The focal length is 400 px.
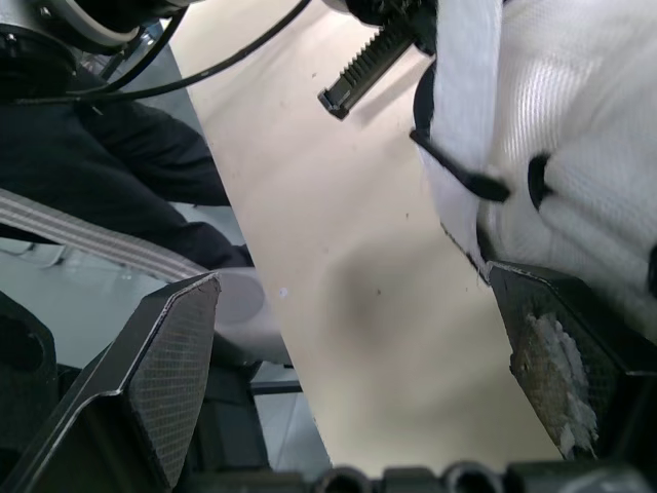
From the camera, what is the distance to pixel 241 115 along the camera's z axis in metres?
0.26

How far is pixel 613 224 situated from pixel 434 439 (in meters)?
0.09

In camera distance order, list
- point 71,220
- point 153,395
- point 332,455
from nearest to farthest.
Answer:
point 153,395, point 332,455, point 71,220

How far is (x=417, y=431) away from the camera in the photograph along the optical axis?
0.437 ft

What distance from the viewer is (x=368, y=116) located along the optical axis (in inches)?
8.13

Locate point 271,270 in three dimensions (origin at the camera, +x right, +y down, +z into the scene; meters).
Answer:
(-0.028, 0.011, 0.195)

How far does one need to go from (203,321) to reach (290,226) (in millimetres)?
113

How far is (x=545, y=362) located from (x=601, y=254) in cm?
2.3

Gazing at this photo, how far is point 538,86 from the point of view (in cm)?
8.5

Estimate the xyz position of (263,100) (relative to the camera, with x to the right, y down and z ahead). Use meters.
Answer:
(-0.042, -0.095, 0.256)

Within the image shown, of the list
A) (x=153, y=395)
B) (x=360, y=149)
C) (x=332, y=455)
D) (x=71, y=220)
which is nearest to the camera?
(x=153, y=395)

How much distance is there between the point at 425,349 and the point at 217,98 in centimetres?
22.9

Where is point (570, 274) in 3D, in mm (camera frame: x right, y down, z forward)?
(46, 5, 76)

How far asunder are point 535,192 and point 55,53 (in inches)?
9.52

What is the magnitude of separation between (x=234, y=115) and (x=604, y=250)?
23.9 centimetres

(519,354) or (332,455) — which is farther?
(332,455)

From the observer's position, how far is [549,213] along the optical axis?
0.08m

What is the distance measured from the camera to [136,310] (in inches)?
2.95

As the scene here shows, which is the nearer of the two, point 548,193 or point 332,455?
point 548,193

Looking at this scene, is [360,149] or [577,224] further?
[360,149]

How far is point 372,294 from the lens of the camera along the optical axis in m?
0.17

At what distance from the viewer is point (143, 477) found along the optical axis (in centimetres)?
6.4

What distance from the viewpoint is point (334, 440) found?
5.72 inches
